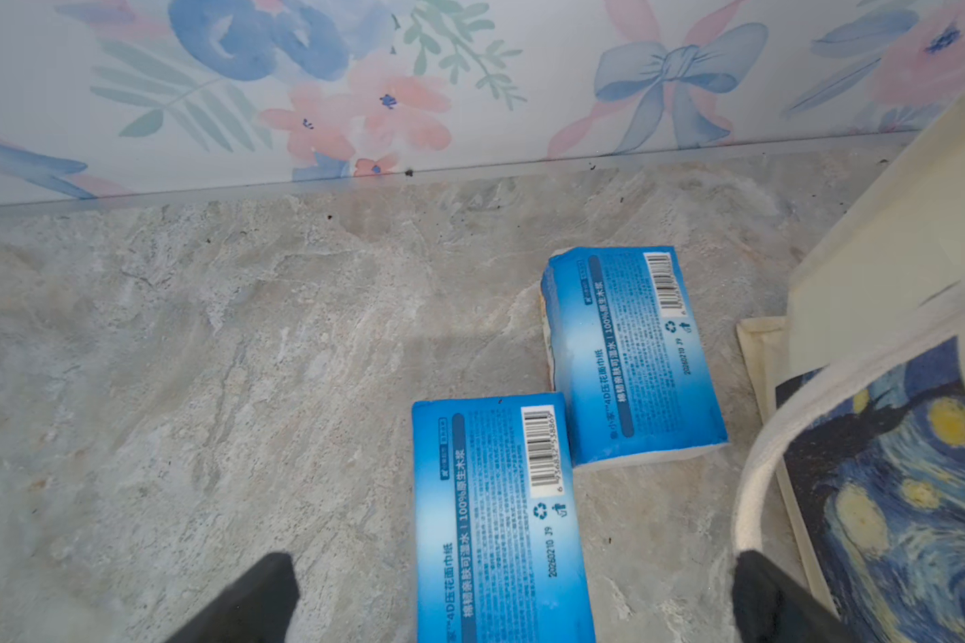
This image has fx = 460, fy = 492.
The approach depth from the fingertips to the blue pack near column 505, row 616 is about 73 mm.
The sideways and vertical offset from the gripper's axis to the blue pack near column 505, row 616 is 5 mm to the left and 137 mm down.
